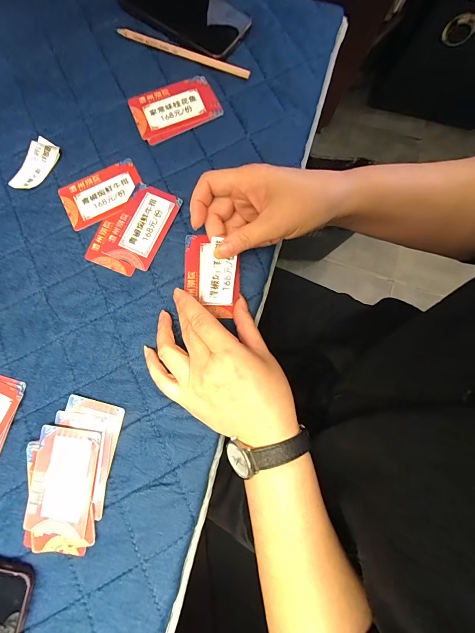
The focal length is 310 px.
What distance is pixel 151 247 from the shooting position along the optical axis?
298mm

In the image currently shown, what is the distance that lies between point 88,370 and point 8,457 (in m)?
0.102

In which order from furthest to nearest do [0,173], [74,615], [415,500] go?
[0,173] > [74,615] > [415,500]

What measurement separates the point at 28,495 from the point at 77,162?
330 millimetres

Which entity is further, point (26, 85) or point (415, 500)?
point (26, 85)

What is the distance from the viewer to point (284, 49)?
373 mm

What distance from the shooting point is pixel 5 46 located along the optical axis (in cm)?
32.6

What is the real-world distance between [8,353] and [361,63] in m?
1.549

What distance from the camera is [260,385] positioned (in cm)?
24.1

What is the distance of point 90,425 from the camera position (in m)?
0.254

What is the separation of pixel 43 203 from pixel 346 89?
1486mm

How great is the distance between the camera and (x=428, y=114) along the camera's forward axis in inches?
55.95

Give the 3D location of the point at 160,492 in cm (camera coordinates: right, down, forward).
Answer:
(-7.1, 15.3, 25.7)

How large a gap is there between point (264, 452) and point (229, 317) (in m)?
0.122

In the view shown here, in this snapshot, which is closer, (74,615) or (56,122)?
(74,615)

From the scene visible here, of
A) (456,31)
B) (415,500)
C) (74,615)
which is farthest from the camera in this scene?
(456,31)

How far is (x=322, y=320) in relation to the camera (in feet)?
1.755

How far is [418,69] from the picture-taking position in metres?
1.256

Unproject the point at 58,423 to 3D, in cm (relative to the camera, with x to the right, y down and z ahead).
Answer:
(-16.4, 9.6, 25.1)

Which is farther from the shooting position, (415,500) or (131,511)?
(131,511)

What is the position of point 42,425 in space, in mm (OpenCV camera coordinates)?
(-181, 100, 253)

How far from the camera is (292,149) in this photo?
34.5 centimetres

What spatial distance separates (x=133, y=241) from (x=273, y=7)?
0.345 m
